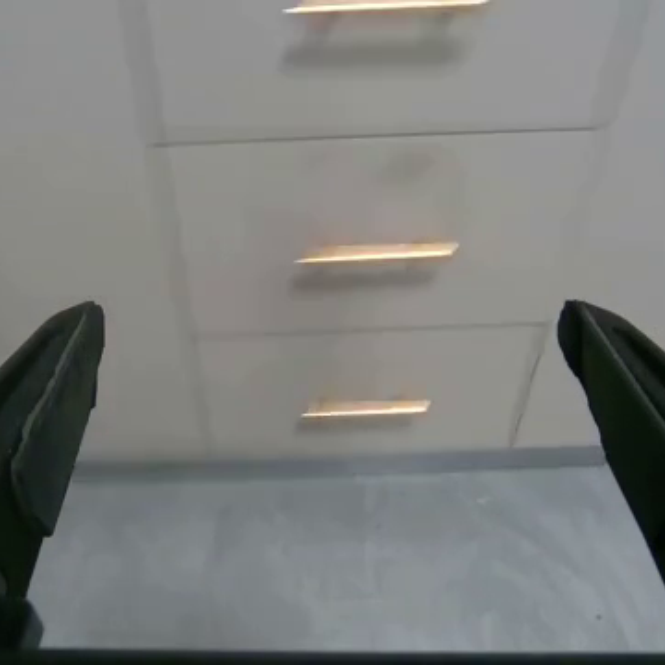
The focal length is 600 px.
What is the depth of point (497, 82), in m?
0.543
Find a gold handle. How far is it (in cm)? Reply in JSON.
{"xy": [401, 407], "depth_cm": 81.6}
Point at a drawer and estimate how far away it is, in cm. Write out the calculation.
Position in the image: (279, 200)
Edge pixels: (183, 240), (565, 226)
Span in the image = √((565 - 183)² + (240 - 226)²) = 382 px
True span ≈ 40.9 cm
Distance = focal length × true span / span in the image = 600 × 40.9 / 382 = 64.2 cm
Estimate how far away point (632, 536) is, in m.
0.794
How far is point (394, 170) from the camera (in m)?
0.595
